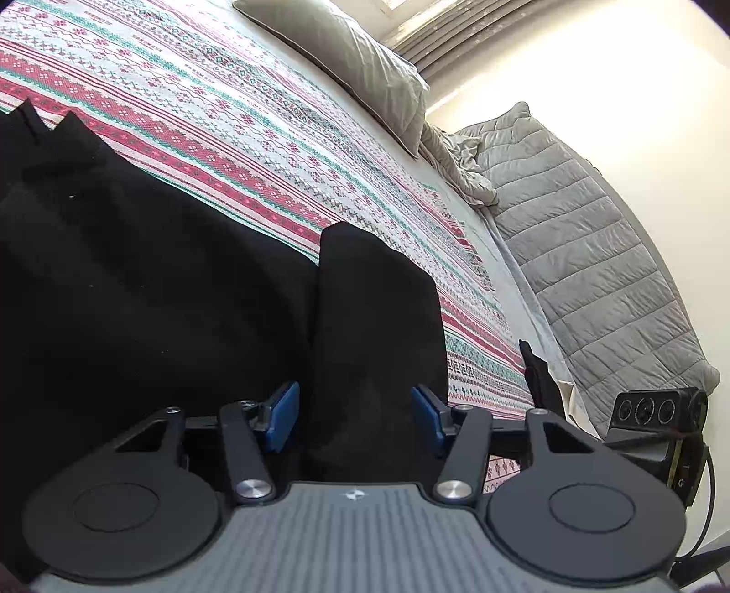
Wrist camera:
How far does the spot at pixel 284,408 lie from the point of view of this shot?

4.1 inches

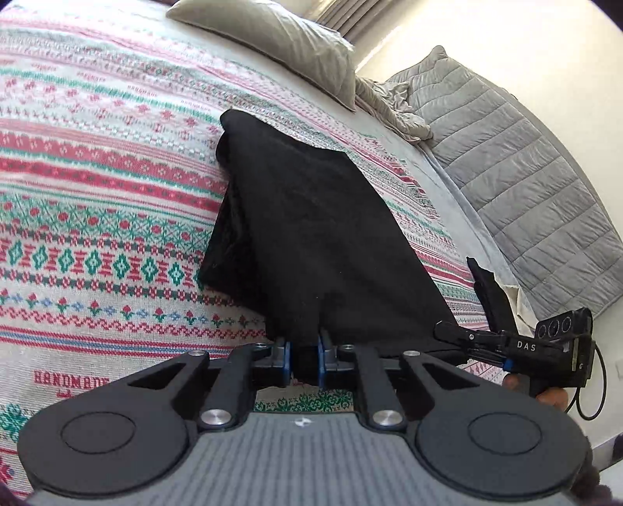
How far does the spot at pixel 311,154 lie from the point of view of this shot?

12.5 inches

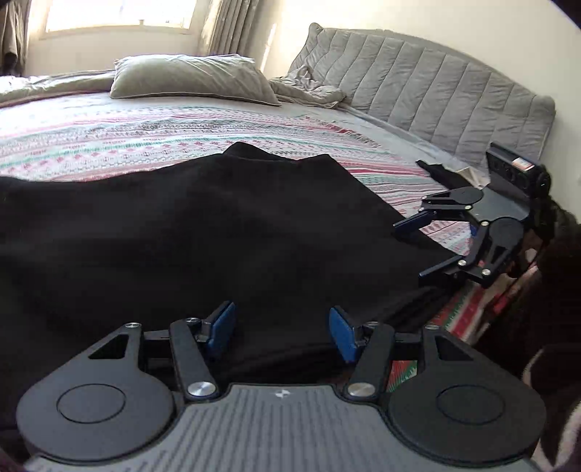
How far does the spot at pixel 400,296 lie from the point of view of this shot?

8.0 inches

